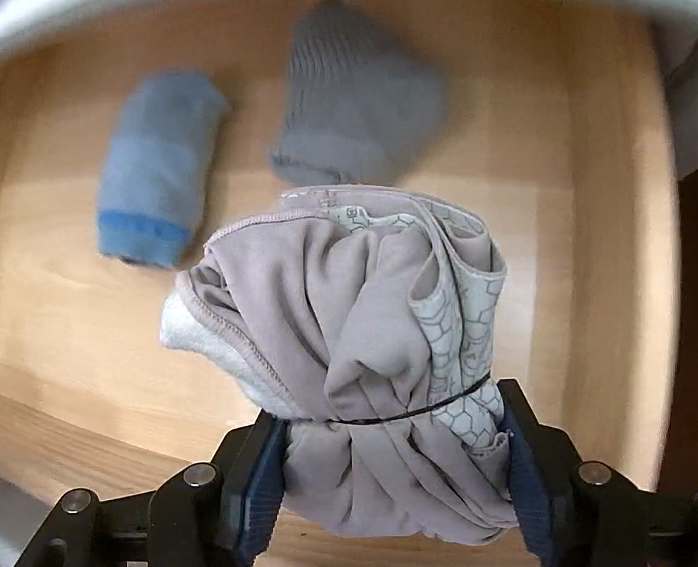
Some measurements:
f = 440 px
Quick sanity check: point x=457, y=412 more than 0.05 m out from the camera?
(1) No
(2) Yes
(2) Yes
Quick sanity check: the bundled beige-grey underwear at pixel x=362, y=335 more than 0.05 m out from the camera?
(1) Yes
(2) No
(1) Yes
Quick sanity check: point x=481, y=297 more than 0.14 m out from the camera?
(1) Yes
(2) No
(2) No
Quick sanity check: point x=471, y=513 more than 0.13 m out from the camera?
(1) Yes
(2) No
(2) No
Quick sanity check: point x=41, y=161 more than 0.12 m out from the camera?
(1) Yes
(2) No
(1) Yes
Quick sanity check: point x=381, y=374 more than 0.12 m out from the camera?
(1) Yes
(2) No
(2) No
